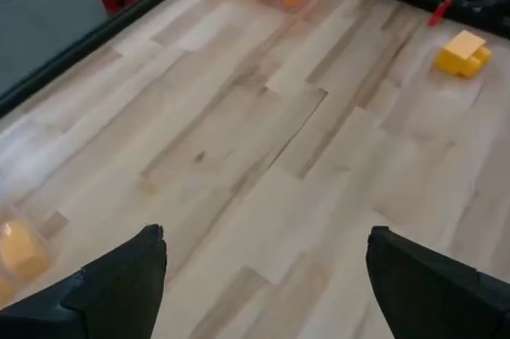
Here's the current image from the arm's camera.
Relative to the end effector, the yellow plastic block @ x=23, y=253 falls on the left.
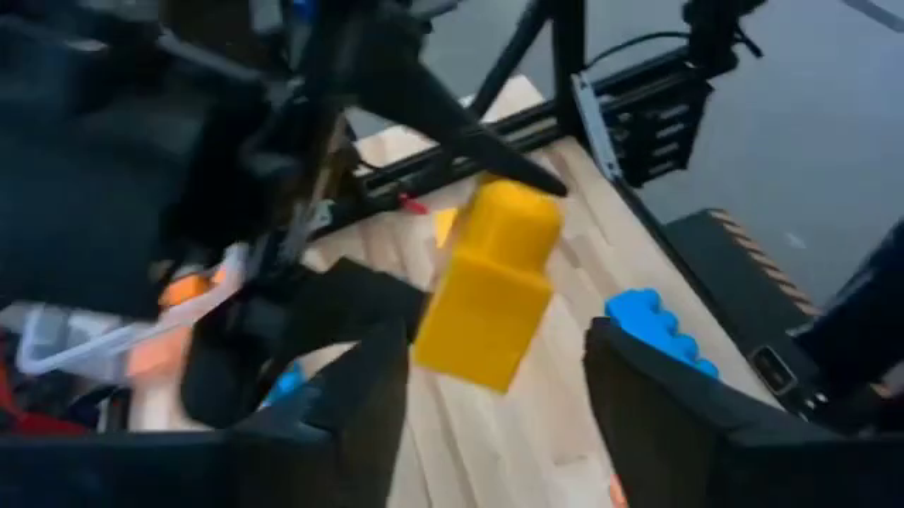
Relative to the end effector, the blue block @ x=636, y=311 falls on the right.
